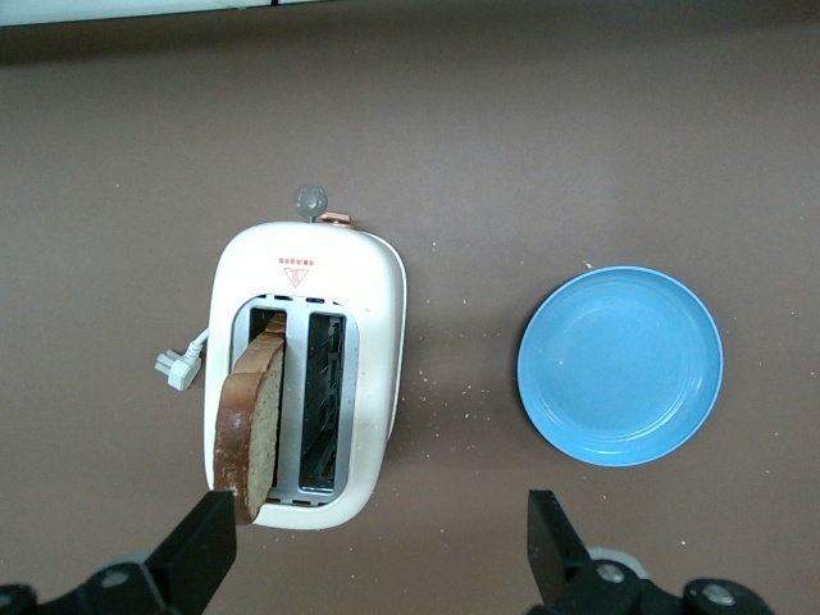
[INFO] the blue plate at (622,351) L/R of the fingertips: right
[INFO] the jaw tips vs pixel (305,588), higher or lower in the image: higher
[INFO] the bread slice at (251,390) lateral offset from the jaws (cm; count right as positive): -8
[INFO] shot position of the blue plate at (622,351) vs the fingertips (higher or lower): higher
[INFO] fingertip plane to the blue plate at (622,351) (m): 0.33
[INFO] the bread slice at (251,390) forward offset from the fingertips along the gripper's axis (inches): 5
